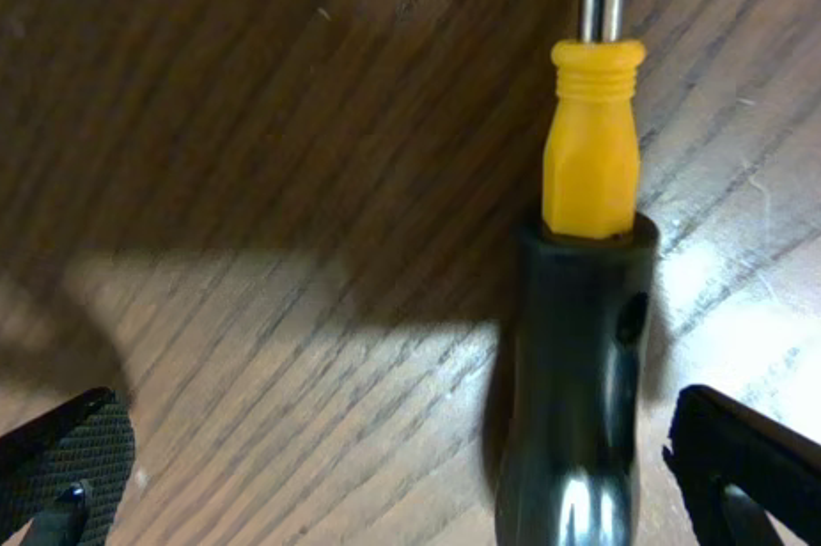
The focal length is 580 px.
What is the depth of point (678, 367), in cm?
9.8
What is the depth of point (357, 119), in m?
0.08
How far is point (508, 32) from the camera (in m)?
0.08
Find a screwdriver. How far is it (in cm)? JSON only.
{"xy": [566, 493], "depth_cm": 8.5}
